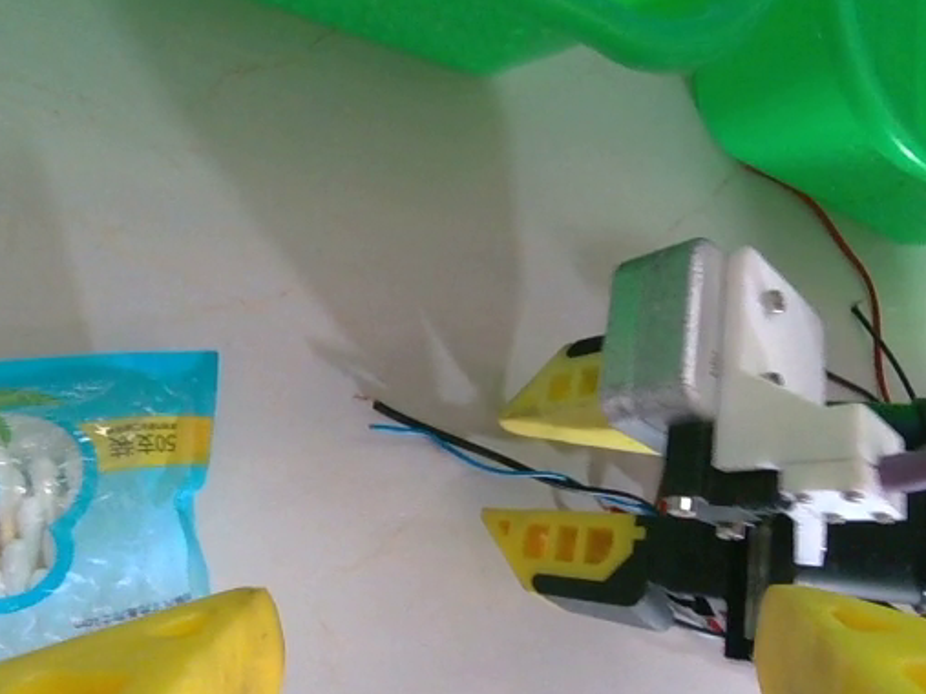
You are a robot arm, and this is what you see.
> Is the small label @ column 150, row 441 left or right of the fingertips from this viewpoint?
left
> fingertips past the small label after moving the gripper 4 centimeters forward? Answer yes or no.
no
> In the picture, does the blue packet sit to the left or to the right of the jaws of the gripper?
left
